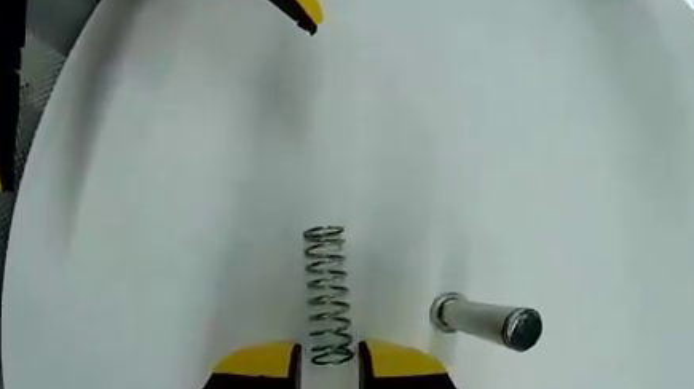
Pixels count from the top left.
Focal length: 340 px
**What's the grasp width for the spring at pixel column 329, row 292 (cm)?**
about 1.5 centimeters

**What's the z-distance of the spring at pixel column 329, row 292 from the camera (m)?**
about 0.127 meters

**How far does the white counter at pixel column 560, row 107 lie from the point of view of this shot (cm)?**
about 15.0 centimeters

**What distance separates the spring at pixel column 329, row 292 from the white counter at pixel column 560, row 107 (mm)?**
about 159 millimeters

